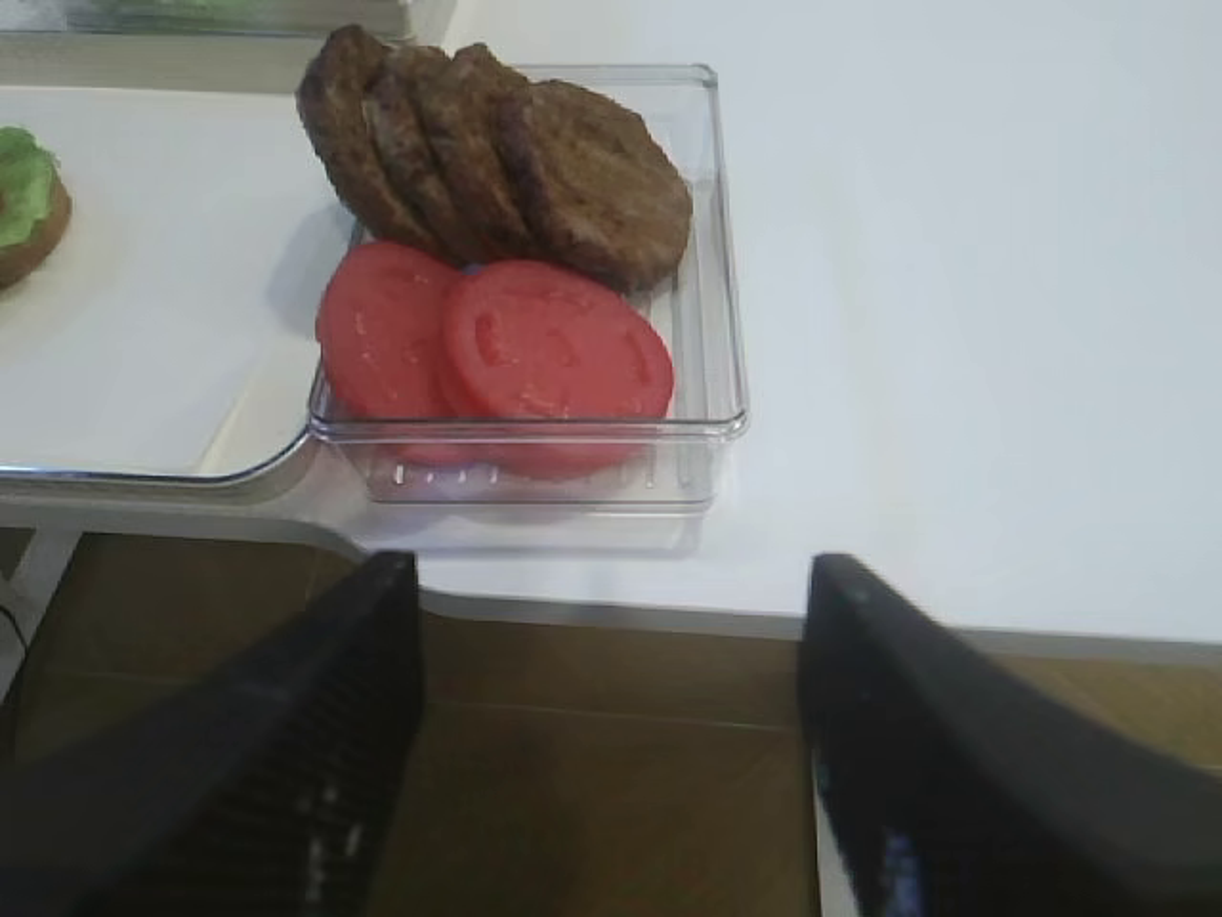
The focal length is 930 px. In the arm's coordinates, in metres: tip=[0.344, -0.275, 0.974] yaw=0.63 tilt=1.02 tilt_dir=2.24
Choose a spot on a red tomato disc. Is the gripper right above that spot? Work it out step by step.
Red tomato disc: at (384, 300)
Going straight down, the gripper lands at: (648, 880)
Gap right in the picture ≈ -0.081 m
Gap up in the picture ≈ 0.166 m
Picture right, in the arm's axes = (cos(yaw), sin(yaw)) = (cos(0.63), sin(0.63)) = (0.808, 0.589)
Picture up, in the arm's axes = (-sin(yaw), cos(yaw)) = (-0.589, 0.808)
Move = gap right * picture right + gap up * picture up = -0.081 * (0.808, 0.589) + 0.166 * (-0.589, 0.808) = (-0.163, 0.086) m
New position = tip + move = (0.344, -0.275) + (-0.163, 0.086) = (0.181, -0.189) m
Length of the move = sqrt((-0.163)^2 + 0.086^2) = 0.184 m
Lined up (within 0.02 m)? 0.184 >= 0.02, so no
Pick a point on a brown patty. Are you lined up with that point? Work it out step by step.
Brown patty: at (604, 199)
Going straight down, the gripper lands at: (648, 880)
Gap right in the picture ≈ -0.010 m
Gap up in the picture ≈ 0.231 m
Picture right, in the arm's axes = (cos(yaw), sin(yaw)) = (cos(0.63), sin(0.63)) = (0.808, 0.589)
Picture up, in the arm's axes = (-sin(yaw), cos(yaw)) = (-0.589, 0.808)
Move = gap right * picture right + gap up * picture up = -0.010 * (0.808, 0.589) + 0.231 * (-0.589, 0.808) = (-0.144, 0.181) m
New position = tip + move = (0.344, -0.275) + (-0.144, 0.181) = (0.200, -0.094) m
Length of the move = sqrt((-0.144)^2 + 0.181^2) = 0.231 m
Lined up (within 0.02 m)? 0.231 >= 0.02, so no
